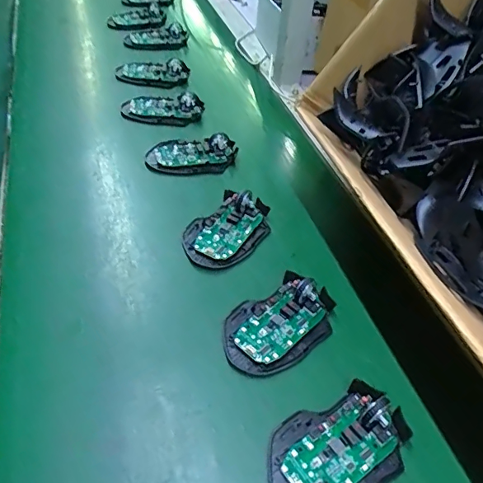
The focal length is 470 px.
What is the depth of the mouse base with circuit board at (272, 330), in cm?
42.2
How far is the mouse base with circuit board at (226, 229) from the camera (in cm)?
50.5
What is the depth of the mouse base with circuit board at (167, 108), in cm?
68.6
